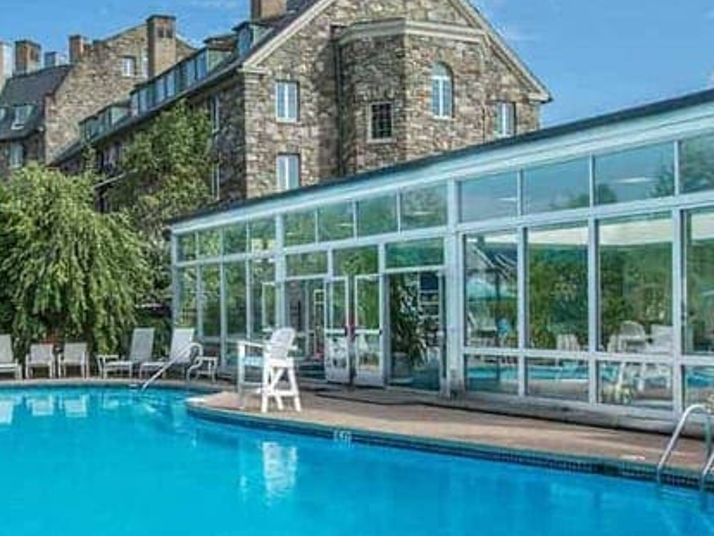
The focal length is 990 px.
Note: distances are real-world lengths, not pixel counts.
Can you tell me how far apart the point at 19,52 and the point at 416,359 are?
132 ft

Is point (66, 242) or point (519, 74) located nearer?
point (66, 242)

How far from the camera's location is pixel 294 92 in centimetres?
2580

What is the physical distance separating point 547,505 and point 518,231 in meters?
5.13

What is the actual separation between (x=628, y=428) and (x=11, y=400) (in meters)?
10.0

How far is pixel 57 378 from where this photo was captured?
18.5 m

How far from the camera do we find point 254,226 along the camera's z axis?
18.1 m

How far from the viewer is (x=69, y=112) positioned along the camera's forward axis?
136ft

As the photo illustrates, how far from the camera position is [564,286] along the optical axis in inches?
471

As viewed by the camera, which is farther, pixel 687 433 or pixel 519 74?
pixel 519 74

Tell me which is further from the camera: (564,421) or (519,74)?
(519,74)

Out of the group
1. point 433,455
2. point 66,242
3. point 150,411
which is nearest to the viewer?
point 433,455

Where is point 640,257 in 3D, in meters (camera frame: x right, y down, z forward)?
(2.93, -0.11, 11.14)

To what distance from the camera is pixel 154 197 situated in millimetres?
26587

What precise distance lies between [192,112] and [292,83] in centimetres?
315

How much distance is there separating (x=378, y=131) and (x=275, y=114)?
2671mm

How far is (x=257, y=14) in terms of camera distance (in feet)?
96.0

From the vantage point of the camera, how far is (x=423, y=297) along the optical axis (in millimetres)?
14427

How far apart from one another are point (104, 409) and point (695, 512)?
32.1ft

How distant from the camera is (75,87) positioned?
41.9 m

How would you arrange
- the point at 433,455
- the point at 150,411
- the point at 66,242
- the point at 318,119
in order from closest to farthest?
the point at 433,455 < the point at 150,411 < the point at 66,242 < the point at 318,119

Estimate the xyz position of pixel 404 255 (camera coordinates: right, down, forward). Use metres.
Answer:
(0.63, -0.17, 14.68)

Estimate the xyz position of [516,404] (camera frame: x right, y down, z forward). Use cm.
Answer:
(187, 165, 1244)
